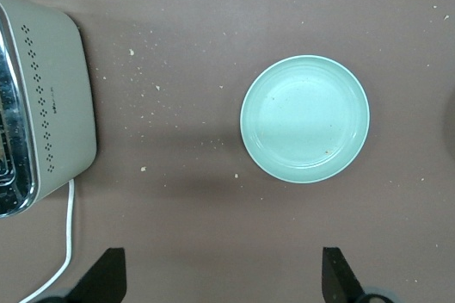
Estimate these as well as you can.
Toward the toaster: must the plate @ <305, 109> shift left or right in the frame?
left
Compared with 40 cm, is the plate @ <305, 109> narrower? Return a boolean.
true
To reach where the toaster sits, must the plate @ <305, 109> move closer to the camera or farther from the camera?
closer
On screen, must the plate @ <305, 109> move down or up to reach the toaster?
up
